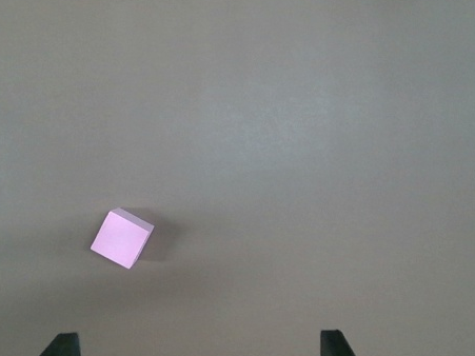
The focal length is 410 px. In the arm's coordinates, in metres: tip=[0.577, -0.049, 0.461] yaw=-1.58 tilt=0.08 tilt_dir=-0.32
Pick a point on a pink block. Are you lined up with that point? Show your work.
Pink block: at (122, 238)
Where the gripper would land: (211, 214)
Gap right in the picture ≈ -0.124 m
Gap up in the picture ≈ -0.025 m
Picture right, in the arm's axes = (cos(yaw), sin(yaw)) = (cos(-1.58), sin(-1.58)) = (-0.009, -1.000)
Picture up, in the arm's axes = (-sin(yaw), cos(yaw)) = (1.000, -0.009)
Move = gap right × picture right + gap up × picture up = -0.124 × (-0.009, -1.000) + (-0.025) × (1.000, -0.009) = (-0.024, 0.124) m
Goal = tip + move = (0.577, -0.049) + (-0.024, 0.124) = (0.553, 0.075) m
Length of the move = √((-0.024)² + 0.124²) = 0.126 m
Lined up (within 0.02 m)? 0.126 ≥ 0.02, so no
